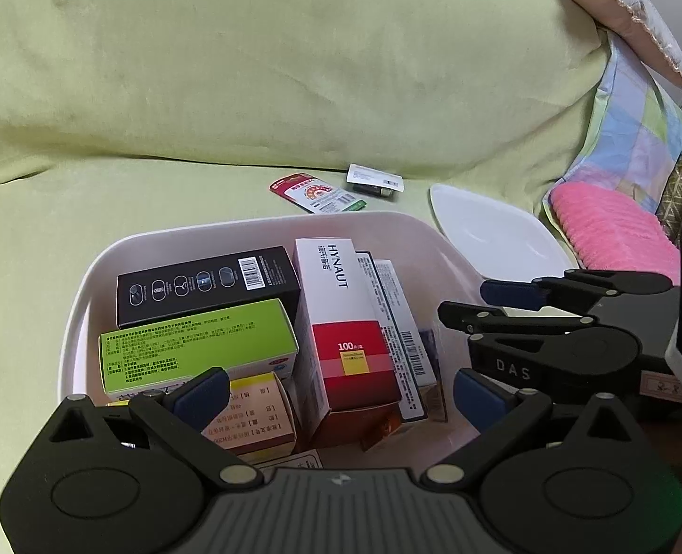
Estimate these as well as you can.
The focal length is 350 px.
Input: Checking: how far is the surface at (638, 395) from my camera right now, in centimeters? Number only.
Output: 9.9
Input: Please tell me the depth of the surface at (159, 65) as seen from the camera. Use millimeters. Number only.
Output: 362
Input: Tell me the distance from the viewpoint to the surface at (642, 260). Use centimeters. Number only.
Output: 47.7
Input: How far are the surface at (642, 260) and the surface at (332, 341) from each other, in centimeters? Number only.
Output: 63.0
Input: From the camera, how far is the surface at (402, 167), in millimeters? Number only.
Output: 551
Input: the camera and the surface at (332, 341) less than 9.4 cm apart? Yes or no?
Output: no
